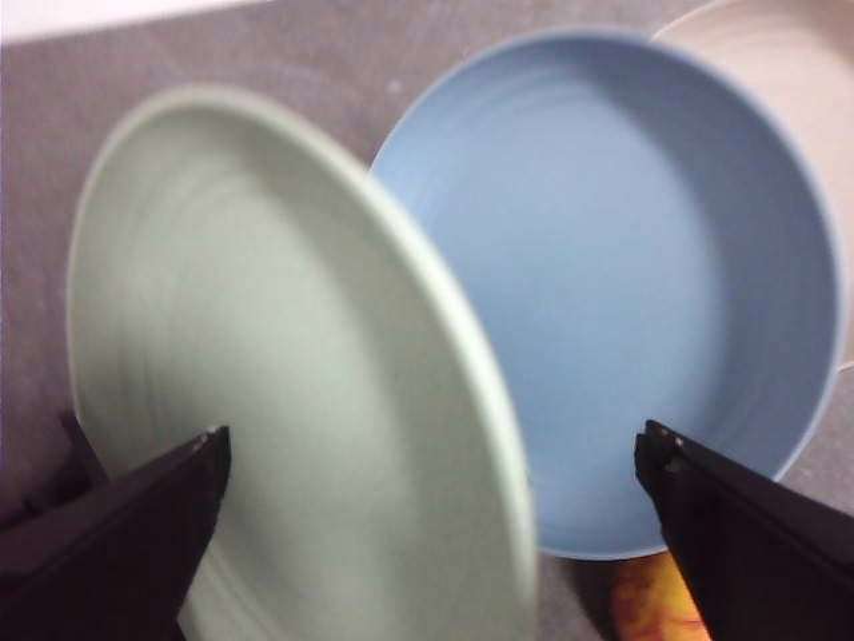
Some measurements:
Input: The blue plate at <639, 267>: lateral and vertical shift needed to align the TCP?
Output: right: 7.8 cm, up: 0.9 cm
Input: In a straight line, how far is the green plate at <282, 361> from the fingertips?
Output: roughly 7.7 cm
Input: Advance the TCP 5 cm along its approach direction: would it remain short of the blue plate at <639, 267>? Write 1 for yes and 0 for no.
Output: 1
